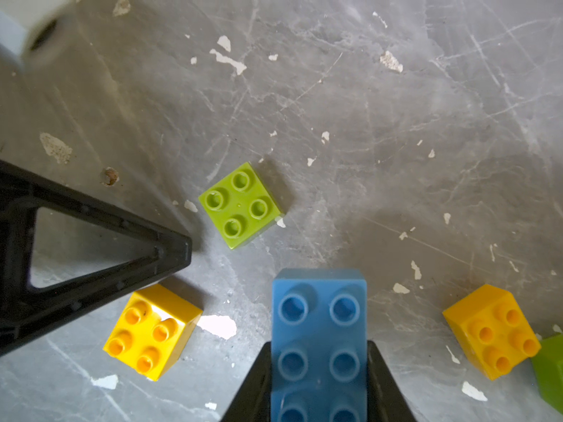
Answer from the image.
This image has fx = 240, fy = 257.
If a robot asked for the leftmost of the square lime-green brick near (x=241, y=207) and the yellow brick near (x=488, y=322) picked the square lime-green brick near (x=241, y=207), did it make a mistake?
Options: no | yes
no
Counting the blue brick near (x=320, y=298) and the yellow brick near (x=488, y=322), how many lie further left in the image than the yellow brick near (x=488, y=322): none or one?
Options: none | one
one
A helper must lay a rope straight from the camera to one object. Which requires the longest rope, the square lime-green brick near (x=241, y=207) or the blue brick near (x=320, y=298)?
Options: the square lime-green brick | the blue brick
the square lime-green brick
If this photo were flipped upside down, would the yellow brick near (x=488, y=322) appear below the square lime-green brick near (x=241, y=207)?
Options: no | yes
no
